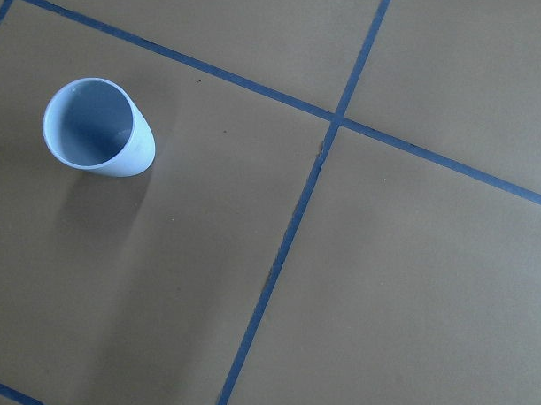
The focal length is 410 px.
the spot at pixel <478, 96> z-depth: 45.5 cm.
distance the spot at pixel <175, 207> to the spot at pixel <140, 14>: 22.6 cm.
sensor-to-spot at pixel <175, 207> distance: 44.1 cm.
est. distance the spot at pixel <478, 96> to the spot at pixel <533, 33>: 10.3 cm.
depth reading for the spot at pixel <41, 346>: 42.5 cm.
